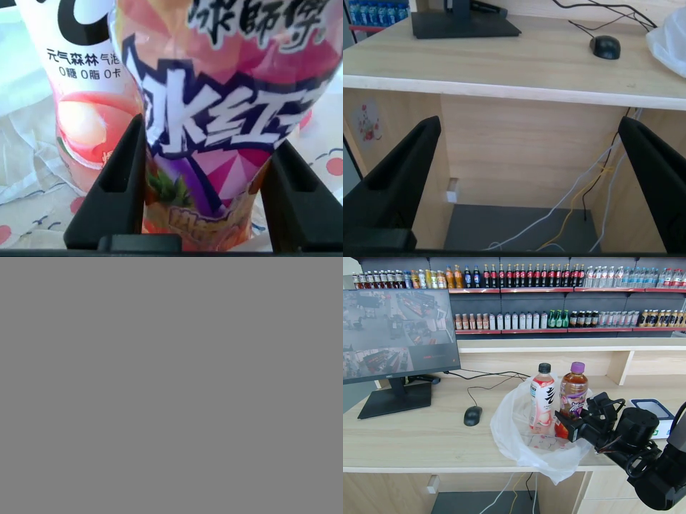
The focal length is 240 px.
What's the distance from my viewpoint to the spot at (x=57, y=94)? I need it in inches. Just the number. 5
Which of these two is further from the camera: the spot at (x=13, y=83), the spot at (x=81, y=67)? spot at (x=13, y=83)
The pink bottle near (x=83, y=85) — depth? I need it in inches. Just the number. 4
depth of the spot at (x=35, y=79)
I need it in inches. Just the number. 8
Say the depth of the spot at (x=41, y=23). I need it in inches. Just the number. 4
What is the distance between the camera and the spot at (x=39, y=23)? I need it in inches. Just the number. 4
So how far away from us is the spot at (x=92, y=79) in this picture? I need it in inches. Just the number. 4
